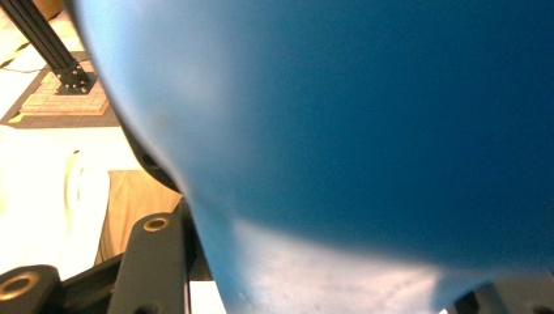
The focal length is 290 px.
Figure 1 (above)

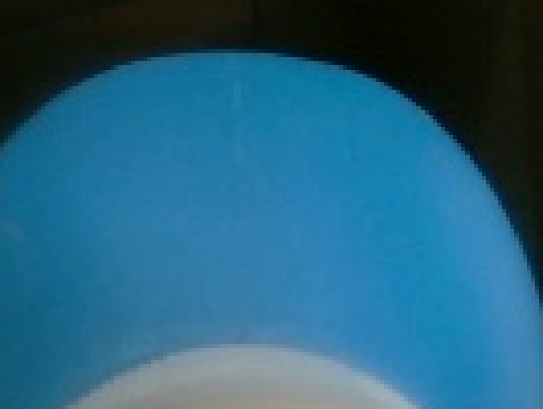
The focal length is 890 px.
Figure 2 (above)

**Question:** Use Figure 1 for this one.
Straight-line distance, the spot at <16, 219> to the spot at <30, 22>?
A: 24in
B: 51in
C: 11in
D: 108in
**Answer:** B: 51in

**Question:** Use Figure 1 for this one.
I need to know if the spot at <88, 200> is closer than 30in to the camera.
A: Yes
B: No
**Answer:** A: Yes

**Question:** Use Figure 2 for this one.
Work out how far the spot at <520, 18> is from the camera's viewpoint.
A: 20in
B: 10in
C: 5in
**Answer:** C: 5in

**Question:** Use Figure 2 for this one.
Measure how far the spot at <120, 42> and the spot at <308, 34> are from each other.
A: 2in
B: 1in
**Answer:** A: 2in

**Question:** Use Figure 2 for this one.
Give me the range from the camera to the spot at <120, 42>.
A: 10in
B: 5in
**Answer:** A: 10in

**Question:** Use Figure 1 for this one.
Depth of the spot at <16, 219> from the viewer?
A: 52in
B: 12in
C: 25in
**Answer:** B: 12in

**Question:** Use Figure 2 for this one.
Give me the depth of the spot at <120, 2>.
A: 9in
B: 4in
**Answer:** A: 9in

